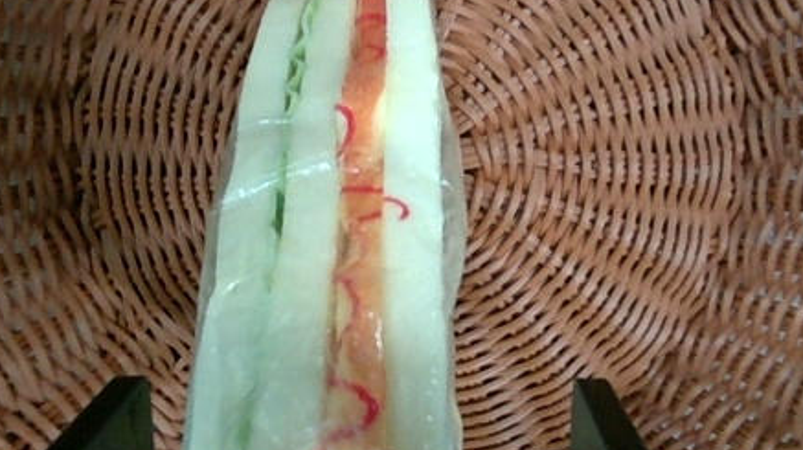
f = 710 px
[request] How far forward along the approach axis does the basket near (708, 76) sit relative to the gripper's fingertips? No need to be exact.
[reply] Approx. 7 centimetres
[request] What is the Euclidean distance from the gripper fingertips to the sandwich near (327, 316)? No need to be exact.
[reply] Approx. 3 centimetres
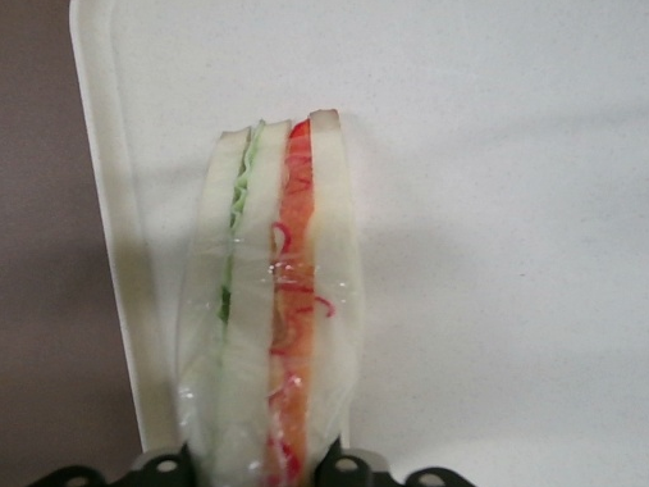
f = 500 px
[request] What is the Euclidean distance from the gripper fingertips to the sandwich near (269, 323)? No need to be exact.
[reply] Approx. 5 centimetres
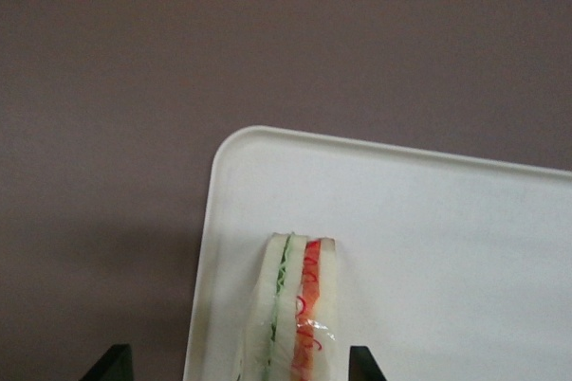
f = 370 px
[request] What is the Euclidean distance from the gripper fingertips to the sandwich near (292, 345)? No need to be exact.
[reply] Approx. 5 centimetres
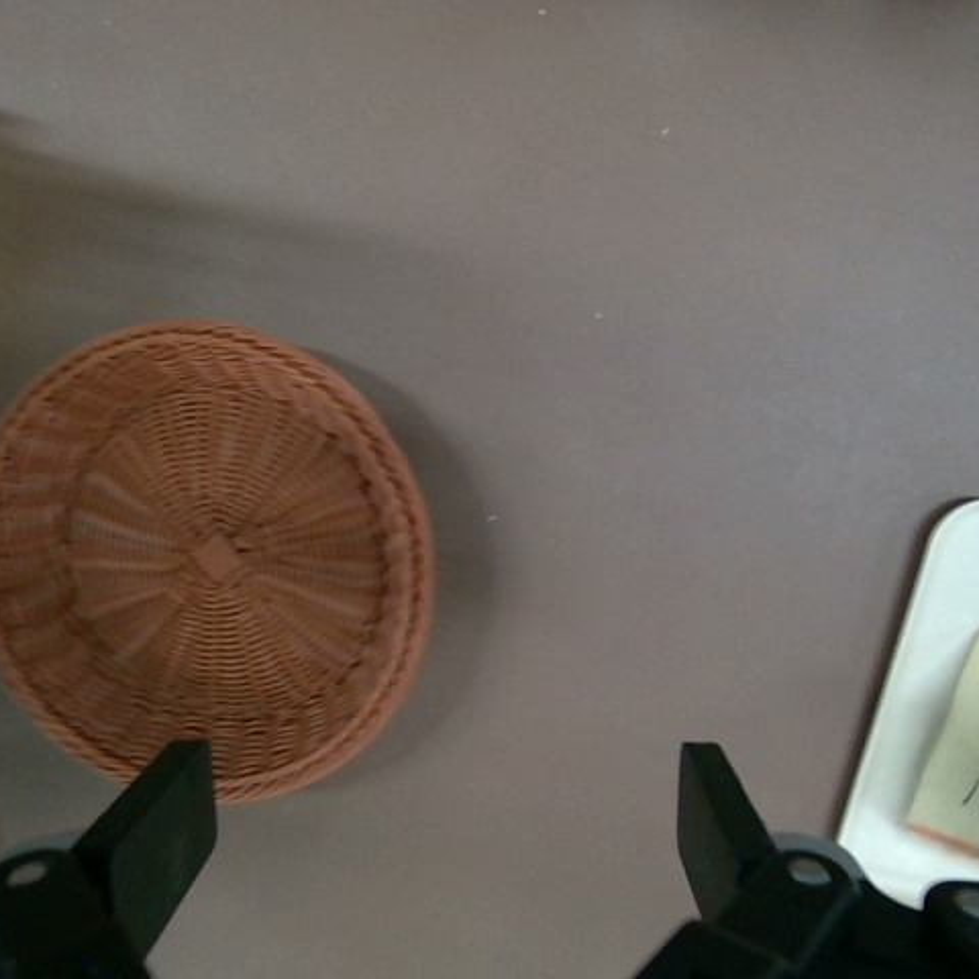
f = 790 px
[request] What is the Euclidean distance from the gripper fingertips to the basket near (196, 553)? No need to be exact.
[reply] Approx. 39 centimetres
